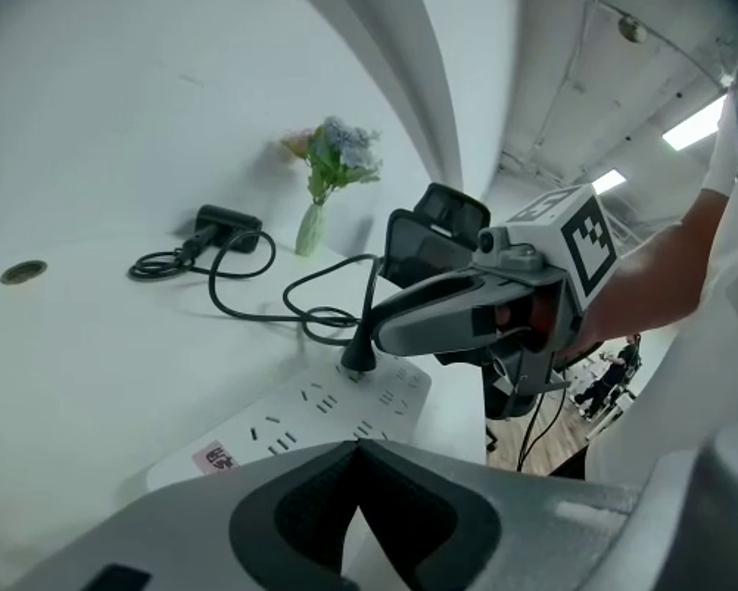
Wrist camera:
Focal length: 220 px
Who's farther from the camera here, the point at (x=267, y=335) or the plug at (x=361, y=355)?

The point at (x=267, y=335).

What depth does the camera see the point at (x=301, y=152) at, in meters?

About 0.440 meters.

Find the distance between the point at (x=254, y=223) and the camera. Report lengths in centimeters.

About 40.0 centimeters.

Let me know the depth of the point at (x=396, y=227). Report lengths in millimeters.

About 1092 millimeters.

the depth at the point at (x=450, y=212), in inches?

About 36.7 inches.

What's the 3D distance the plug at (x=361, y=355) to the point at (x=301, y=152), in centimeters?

About 47.6 centimeters.

